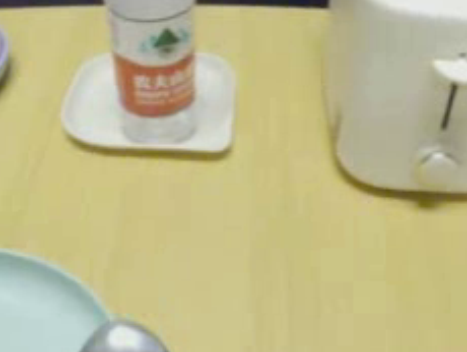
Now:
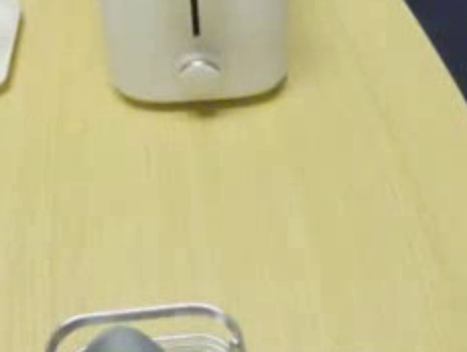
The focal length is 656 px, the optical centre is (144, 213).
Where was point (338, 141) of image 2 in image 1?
out of view
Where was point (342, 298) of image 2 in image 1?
out of view
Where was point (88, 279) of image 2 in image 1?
out of view
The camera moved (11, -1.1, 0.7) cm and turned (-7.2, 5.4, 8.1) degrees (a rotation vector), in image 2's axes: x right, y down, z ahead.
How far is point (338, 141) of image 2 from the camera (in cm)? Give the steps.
Same point in image 1: out of view, so can't triangulate
Estimated depth ≈ 41.5 cm
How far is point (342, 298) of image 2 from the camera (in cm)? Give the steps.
Same point in image 1: out of view, so can't triangulate
Estimated depth ≈ 34.2 cm
